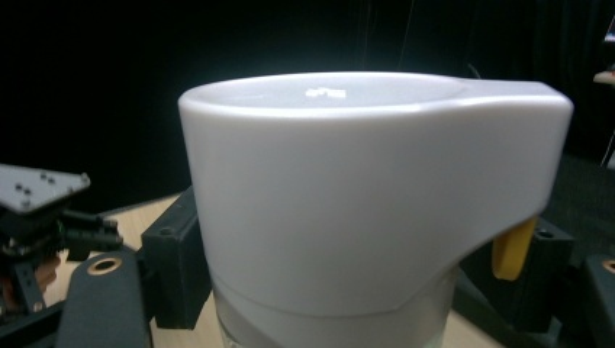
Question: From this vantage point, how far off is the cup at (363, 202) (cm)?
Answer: Around 5.0cm.

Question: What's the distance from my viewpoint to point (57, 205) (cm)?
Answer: Around 25.2cm.

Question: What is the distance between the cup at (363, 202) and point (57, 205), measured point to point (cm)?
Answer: Around 29.2cm.

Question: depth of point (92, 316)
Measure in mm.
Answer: Around 52mm.

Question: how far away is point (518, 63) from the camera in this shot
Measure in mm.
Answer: Around 1628mm.

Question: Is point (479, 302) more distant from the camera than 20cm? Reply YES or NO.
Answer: YES.

